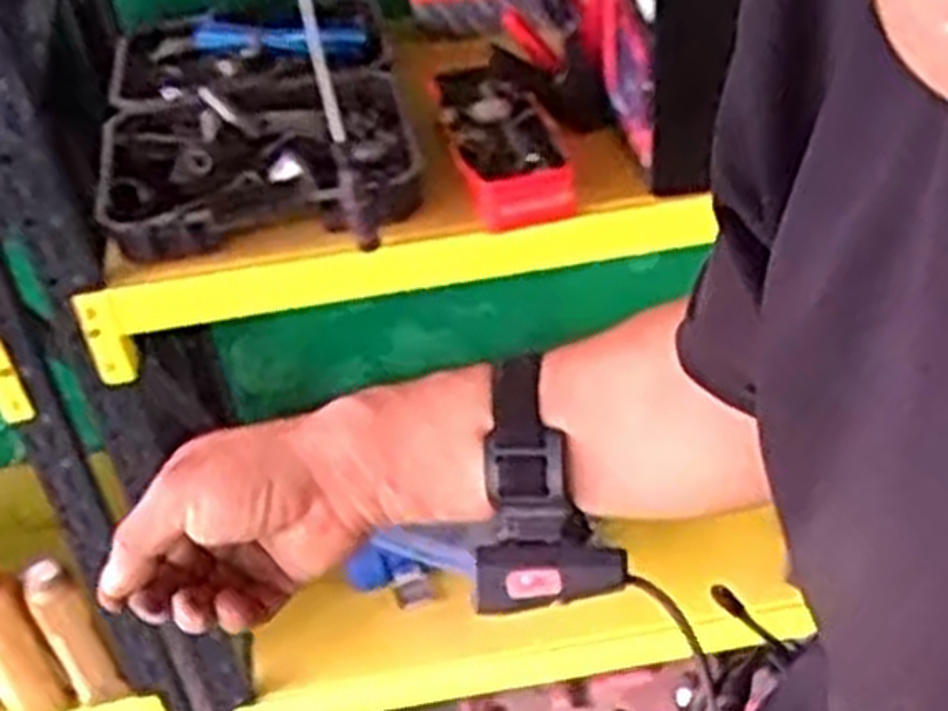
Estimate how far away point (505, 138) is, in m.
1.200
